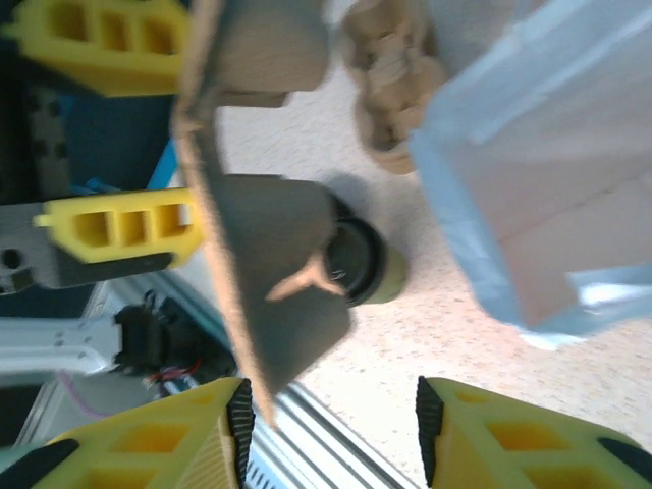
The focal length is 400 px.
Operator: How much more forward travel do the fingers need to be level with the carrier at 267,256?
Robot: 37 mm.
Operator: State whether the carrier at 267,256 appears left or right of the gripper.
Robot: Left.
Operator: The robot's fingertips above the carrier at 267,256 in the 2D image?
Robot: No.
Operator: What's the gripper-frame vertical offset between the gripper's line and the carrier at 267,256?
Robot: 18 mm up.
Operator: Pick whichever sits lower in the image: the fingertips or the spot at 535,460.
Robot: The spot at 535,460.
